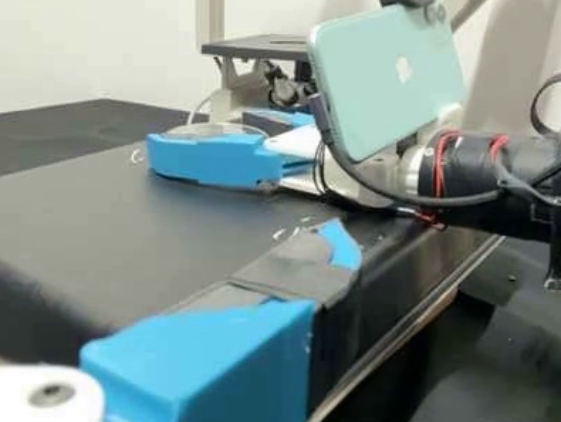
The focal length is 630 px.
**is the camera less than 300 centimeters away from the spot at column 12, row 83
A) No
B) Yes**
B)

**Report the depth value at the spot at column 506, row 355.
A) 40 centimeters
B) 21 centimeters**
A)

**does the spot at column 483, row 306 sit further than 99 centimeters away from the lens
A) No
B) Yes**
A)

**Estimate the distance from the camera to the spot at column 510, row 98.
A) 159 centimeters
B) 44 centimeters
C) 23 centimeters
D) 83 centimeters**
D)

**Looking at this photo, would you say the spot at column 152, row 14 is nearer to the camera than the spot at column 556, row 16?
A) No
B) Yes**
A)

